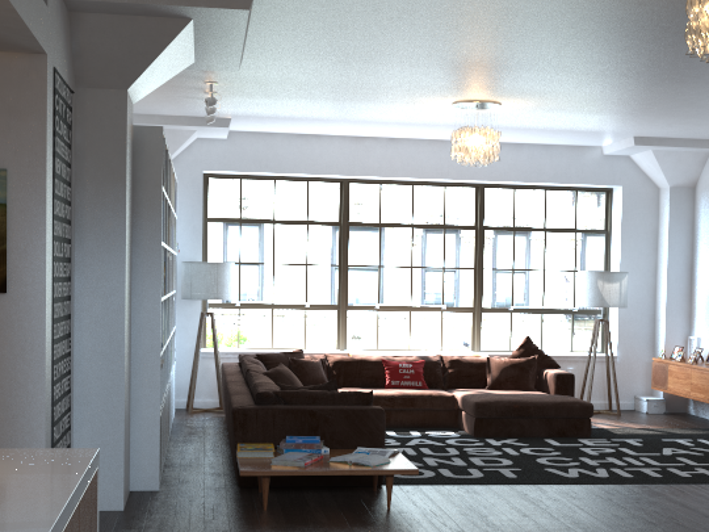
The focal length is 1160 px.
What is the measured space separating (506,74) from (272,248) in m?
4.92

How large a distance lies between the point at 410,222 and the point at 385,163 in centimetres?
81

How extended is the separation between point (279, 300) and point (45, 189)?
7331 mm

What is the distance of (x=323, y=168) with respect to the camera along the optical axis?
42.0 feet

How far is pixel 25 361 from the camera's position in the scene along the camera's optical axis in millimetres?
5780

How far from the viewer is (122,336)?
710 centimetres

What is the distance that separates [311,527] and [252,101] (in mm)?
4895

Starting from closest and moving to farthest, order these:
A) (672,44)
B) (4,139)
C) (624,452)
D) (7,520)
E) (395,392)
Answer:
(7,520)
(4,139)
(672,44)
(624,452)
(395,392)

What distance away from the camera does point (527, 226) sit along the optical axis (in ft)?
44.2

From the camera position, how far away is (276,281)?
1306 centimetres

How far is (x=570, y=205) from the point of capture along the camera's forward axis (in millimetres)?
13539

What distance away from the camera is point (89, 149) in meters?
7.08

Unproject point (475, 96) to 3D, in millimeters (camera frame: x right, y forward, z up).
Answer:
(1024, 9862, 1418)

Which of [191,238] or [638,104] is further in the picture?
[191,238]

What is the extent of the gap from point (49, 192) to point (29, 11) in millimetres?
1012

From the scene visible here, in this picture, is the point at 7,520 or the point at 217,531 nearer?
the point at 7,520

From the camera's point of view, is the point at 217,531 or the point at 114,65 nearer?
the point at 217,531

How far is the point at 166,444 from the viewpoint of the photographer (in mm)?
9242

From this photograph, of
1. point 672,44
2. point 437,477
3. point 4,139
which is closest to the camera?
point 4,139

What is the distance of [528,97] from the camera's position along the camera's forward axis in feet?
32.3

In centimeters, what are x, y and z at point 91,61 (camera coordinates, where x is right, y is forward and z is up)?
(-153, 695, 119)

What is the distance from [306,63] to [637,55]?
7.73 ft

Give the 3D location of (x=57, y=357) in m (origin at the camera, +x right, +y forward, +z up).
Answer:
(-1.56, 6.18, -0.49)
